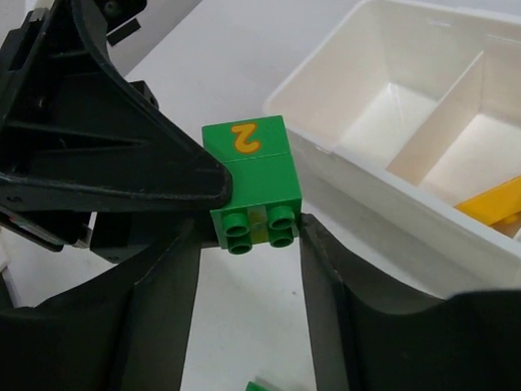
**Pushed sideways the long way to the frame's border, which border does the yellow lego seen at x=500, y=205 hit, right or left?**
left

**If this photo were flipped horizontally, which side would the yellow lego seen at x=500, y=205 be on, right or left?**
left

